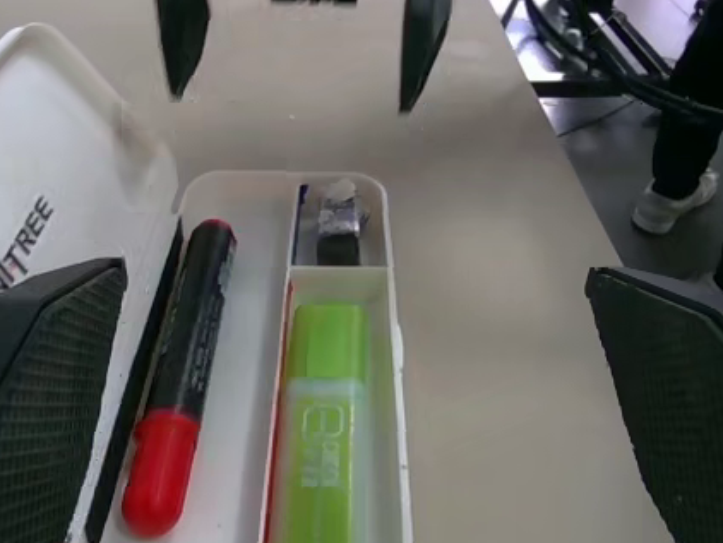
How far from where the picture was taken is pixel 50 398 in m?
0.07

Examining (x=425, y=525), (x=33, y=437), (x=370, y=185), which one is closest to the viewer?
(x=33, y=437)

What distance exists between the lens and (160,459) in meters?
0.18

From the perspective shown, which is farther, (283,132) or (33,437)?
(283,132)

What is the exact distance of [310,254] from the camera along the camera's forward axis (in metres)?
0.25

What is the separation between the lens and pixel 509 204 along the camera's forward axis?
0.934ft

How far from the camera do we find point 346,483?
0.580 ft

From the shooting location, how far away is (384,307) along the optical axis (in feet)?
0.75

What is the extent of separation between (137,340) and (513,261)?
0.14 meters

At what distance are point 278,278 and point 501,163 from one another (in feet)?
0.40

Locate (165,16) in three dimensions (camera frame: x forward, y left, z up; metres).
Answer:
(0.250, 0.075, 0.097)

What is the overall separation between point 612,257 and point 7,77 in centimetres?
21.9

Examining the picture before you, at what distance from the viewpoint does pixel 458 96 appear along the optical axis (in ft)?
1.17

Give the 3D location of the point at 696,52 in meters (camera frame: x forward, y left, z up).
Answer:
(1.068, -0.515, 0.339)

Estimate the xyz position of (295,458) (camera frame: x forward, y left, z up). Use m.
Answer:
(0.180, 0.018, -0.049)

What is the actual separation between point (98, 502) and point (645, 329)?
14.3 cm

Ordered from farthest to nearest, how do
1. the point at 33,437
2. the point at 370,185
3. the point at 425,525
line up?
the point at 370,185, the point at 425,525, the point at 33,437

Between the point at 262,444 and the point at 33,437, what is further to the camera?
the point at 262,444

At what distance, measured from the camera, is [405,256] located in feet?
0.85

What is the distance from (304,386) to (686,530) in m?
0.13

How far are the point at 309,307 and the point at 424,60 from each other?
9.6 cm

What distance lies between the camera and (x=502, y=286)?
248 mm

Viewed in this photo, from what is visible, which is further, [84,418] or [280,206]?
[280,206]
